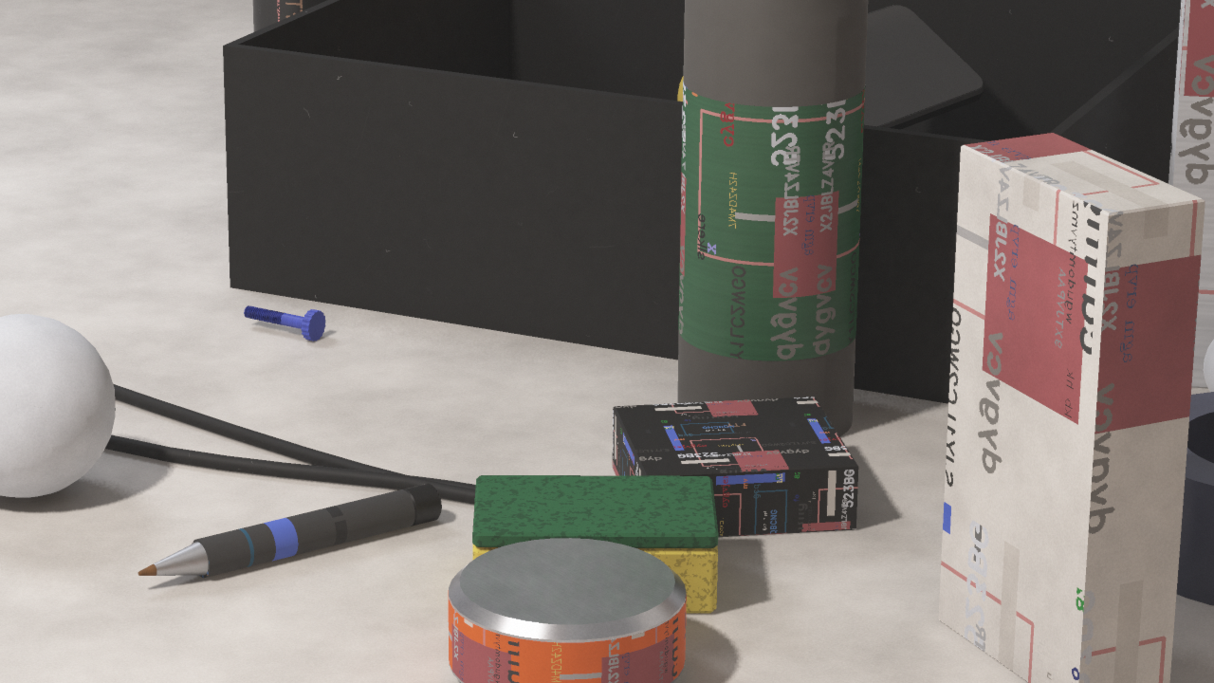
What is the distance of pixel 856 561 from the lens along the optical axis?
1284 mm

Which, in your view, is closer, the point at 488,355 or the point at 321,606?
the point at 321,606

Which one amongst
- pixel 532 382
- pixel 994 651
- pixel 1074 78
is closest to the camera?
pixel 994 651

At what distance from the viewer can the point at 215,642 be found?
1207mm

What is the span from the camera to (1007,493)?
3.852 feet

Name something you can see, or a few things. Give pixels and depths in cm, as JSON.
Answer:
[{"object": "ball", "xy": [49, 405], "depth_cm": 129.7}]

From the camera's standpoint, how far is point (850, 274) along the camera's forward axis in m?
1.389

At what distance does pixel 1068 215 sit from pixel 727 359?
296mm

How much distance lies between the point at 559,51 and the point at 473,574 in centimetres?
67.7

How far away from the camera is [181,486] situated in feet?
4.429

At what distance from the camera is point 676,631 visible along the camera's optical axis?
3.820 feet

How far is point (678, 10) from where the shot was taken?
1774mm

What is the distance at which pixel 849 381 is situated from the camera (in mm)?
1409

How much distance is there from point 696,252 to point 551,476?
152 millimetres

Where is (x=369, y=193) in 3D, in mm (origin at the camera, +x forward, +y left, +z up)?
(1541, 111, 69)

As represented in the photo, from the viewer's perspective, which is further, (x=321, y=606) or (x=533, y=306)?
(x=533, y=306)

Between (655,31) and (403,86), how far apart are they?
0.298 meters

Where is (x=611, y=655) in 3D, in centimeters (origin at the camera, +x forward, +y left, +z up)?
(114.3, -0.1, -10.9)
